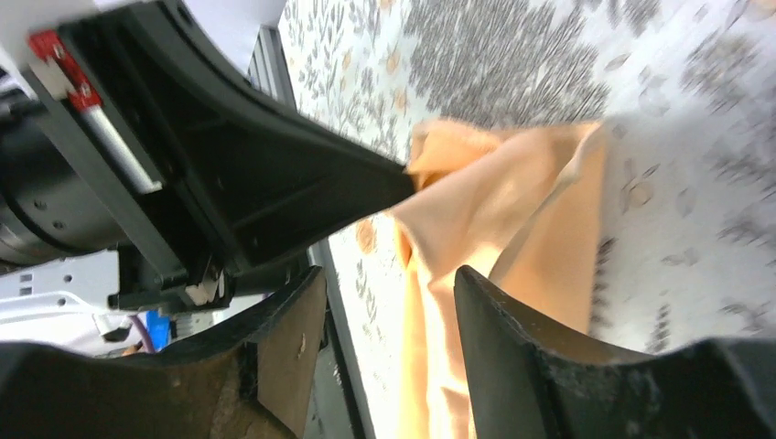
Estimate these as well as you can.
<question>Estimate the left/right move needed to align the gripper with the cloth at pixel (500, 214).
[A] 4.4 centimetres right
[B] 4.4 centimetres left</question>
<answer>A</answer>
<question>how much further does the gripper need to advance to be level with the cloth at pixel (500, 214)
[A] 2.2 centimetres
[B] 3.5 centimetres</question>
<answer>A</answer>
